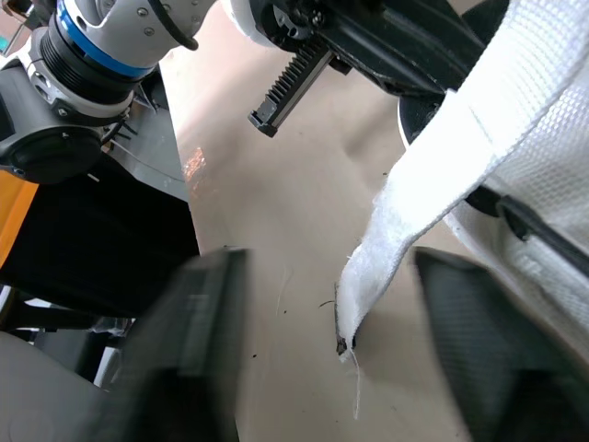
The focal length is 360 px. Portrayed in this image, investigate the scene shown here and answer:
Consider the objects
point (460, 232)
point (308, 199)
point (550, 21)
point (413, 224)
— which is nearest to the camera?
point (550, 21)

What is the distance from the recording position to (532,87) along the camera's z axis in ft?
0.20

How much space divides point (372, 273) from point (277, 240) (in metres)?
0.08

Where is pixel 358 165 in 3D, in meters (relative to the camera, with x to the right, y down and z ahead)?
(0.029, -0.026, 0.167)

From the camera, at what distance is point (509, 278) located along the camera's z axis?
0.10 metres

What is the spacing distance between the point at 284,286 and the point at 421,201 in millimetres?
94

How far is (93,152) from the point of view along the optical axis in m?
0.25

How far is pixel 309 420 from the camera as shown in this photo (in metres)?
0.13

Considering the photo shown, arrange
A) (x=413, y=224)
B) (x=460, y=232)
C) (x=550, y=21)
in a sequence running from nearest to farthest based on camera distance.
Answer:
1. (x=550, y=21)
2. (x=413, y=224)
3. (x=460, y=232)

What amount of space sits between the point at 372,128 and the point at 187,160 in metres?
0.17

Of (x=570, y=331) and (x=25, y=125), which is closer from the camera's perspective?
(x=570, y=331)

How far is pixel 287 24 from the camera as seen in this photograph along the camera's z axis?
0.468ft

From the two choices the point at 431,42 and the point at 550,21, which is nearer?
the point at 550,21

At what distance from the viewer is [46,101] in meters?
0.22

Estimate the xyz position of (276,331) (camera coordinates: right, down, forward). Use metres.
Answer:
(-0.008, 0.047, 0.154)

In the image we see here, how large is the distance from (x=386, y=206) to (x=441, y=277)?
0.072 ft

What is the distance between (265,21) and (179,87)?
254 millimetres

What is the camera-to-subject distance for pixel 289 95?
6.23 inches

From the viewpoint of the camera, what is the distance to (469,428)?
69mm

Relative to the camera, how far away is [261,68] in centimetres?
26.7

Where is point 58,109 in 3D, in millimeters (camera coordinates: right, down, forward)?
(-146, -69, 219)

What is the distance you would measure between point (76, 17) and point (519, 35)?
212 mm

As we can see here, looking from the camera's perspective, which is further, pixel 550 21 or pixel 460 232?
pixel 460 232
